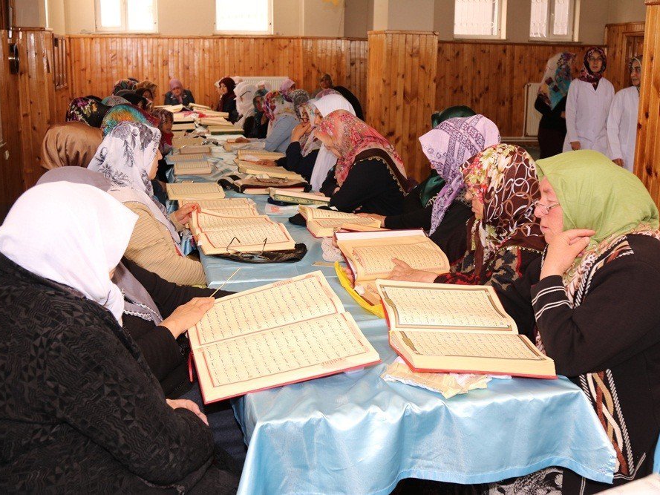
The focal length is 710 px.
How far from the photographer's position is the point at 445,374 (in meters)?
1.65

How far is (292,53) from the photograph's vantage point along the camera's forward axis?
12946mm

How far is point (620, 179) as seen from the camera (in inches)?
76.4

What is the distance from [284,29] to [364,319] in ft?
38.2

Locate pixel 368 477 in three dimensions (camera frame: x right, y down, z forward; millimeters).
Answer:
(84, 502, 1552)

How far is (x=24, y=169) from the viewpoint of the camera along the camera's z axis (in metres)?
7.74

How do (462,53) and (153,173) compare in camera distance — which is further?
(462,53)

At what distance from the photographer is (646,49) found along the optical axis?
3.51 metres

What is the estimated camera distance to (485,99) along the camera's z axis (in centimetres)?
1258

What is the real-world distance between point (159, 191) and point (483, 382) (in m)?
3.62

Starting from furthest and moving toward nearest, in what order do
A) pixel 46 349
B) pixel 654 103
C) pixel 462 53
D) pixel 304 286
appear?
pixel 462 53 > pixel 654 103 > pixel 304 286 > pixel 46 349

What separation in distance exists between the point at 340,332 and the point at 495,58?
11.6 m

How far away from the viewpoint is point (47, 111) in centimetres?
781

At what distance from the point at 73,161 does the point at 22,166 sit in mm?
4362

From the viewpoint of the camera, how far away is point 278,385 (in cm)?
161

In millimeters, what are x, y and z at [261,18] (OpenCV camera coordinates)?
(-1245, -4169, 12969)

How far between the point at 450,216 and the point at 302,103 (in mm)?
3618

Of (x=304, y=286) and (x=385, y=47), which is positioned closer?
(x=304, y=286)

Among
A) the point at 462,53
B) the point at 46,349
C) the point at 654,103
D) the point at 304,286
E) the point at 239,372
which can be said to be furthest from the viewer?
the point at 462,53

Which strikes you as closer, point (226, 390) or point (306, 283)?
point (226, 390)

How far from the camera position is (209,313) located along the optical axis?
6.72ft

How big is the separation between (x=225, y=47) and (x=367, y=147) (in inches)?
370

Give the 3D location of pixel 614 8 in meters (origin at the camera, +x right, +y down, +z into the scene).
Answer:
(4.92, -4.14, 12.32)
